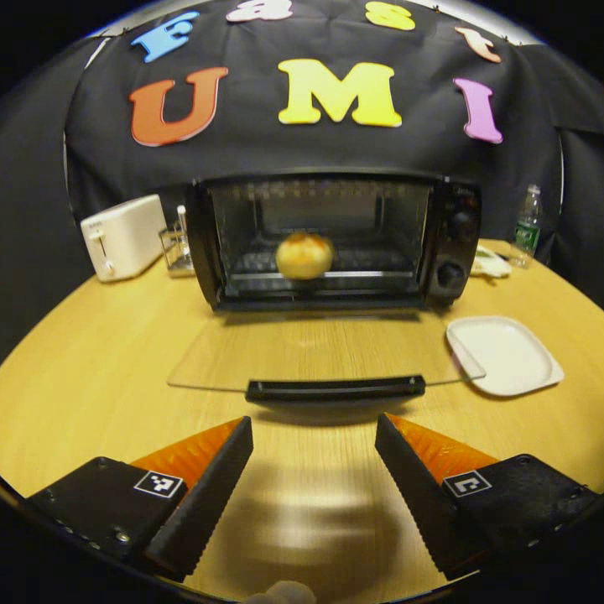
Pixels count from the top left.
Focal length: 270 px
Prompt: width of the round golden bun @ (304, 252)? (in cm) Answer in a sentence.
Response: The real-world width of the round golden bun @ (304, 252) is close to 6.1 centimeters.

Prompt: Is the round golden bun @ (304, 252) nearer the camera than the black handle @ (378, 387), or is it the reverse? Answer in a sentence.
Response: The round golden bun @ (304, 252) and the black handle @ (378, 387) differ in depth, and the closer of them is the black handle.

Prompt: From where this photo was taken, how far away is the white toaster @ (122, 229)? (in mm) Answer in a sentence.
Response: In camera coordinates, the white toaster @ (122, 229) has a depth of 358 millimeters.

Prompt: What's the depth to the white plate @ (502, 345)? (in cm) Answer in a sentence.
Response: The white plate @ (502, 345) has a depth from the camera of 25.7 centimeters.

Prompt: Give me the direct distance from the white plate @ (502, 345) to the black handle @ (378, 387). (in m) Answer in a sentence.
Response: Going straight from the white plate @ (502, 345) to the black handle @ (378, 387) covers 0.196 meters.

